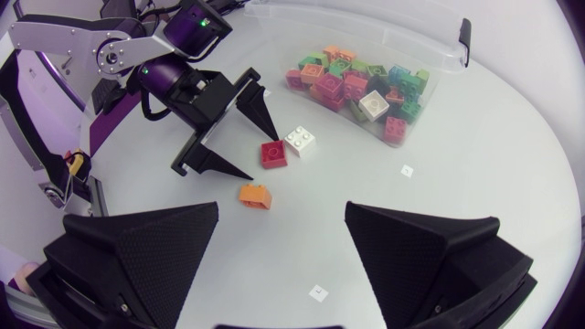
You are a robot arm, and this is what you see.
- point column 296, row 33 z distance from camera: 23 cm
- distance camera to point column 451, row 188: 22 cm
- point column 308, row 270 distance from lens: 21 cm
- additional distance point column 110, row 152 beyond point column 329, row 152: 13 cm
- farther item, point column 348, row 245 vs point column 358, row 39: Point column 348, row 245
